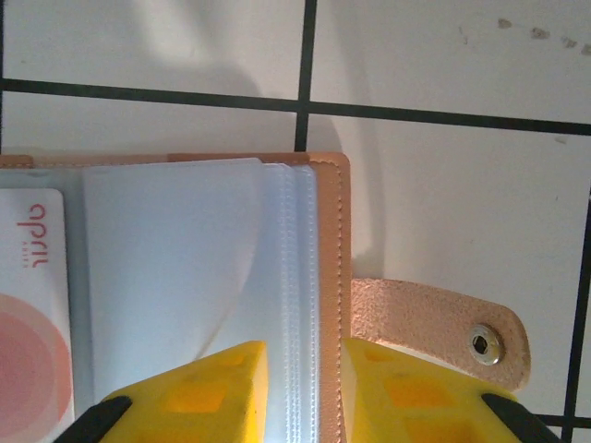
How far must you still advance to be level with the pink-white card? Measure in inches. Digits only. 0.6
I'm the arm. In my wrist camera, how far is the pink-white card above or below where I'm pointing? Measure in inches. 0.7 down
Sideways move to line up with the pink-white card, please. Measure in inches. 3.3 left
